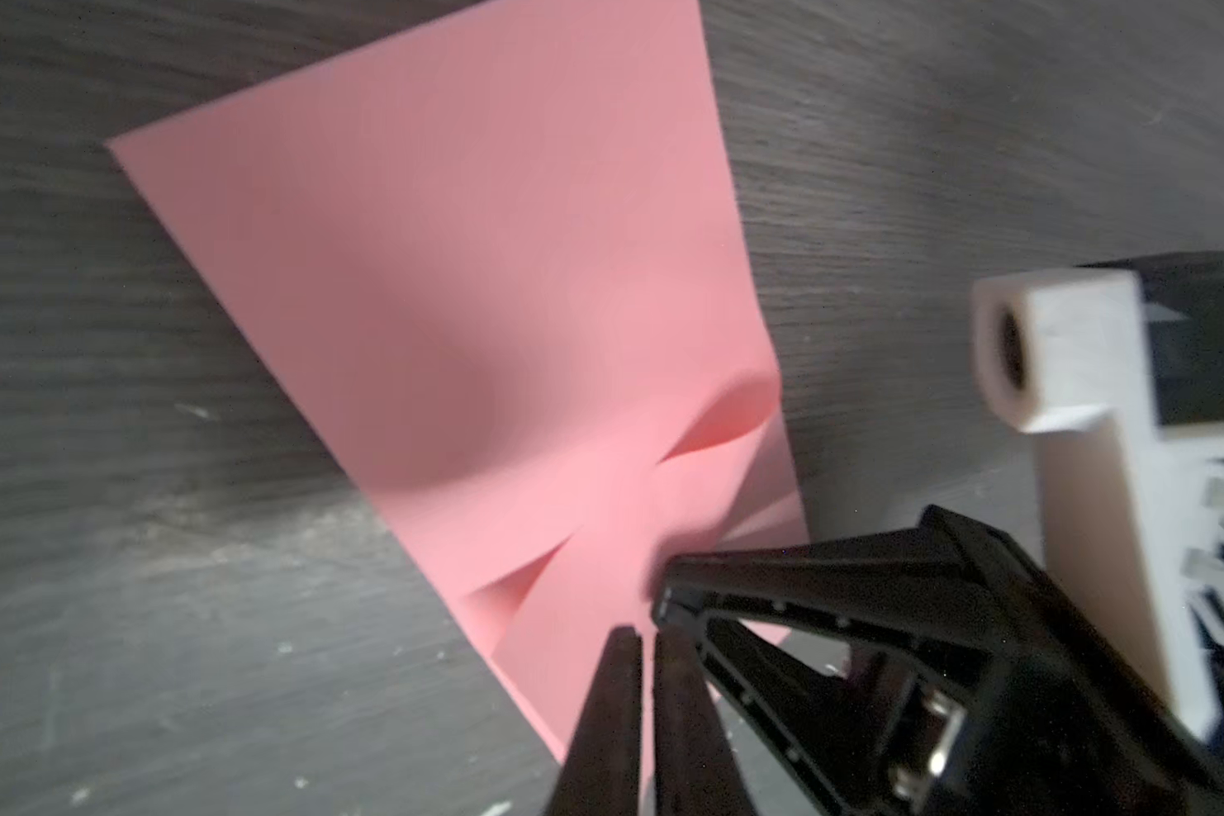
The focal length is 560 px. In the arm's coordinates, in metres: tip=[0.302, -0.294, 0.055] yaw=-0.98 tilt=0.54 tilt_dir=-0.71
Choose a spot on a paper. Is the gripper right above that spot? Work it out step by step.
Paper: pixel (432, 214)
Where the gripper would land: (540, 521)
Error right in the picture ≈ -0.018 m
Error up in the picture ≈ 0.067 m
Picture right, in the arm's axes = (cos(yaw), sin(yaw)) = (cos(-0.98), sin(-0.98)) = (0.557, -0.830)
Picture up, in the arm's axes = (-sin(yaw), cos(yaw)) = (0.830, 0.557)
Move = error right * picture right + error up * picture up = -0.018 * (0.557, -0.830) + 0.067 * (0.830, 0.557) = (0.046, 0.052) m
Target = tip + move = (0.302, -0.294) + (0.046, 0.052) = (0.348, -0.242) m
Distance to move = sqrt(0.046^2 + 0.052^2) = 0.069 m
Lined up (within 0.02 m)? 0.069 >= 0.02, so no
